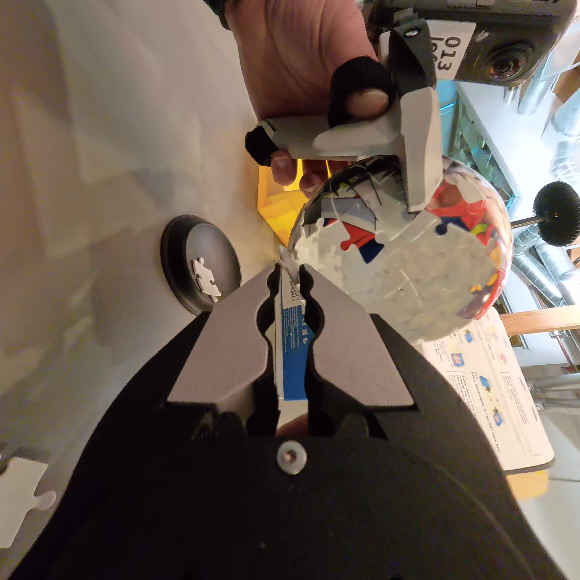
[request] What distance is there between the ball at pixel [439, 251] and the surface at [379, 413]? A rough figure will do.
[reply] 87 millimetres.
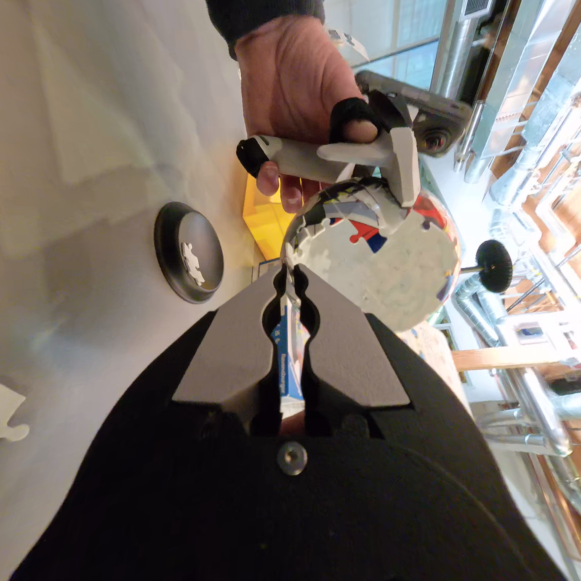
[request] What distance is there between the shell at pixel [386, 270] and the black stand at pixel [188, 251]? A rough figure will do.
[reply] 158 millimetres.
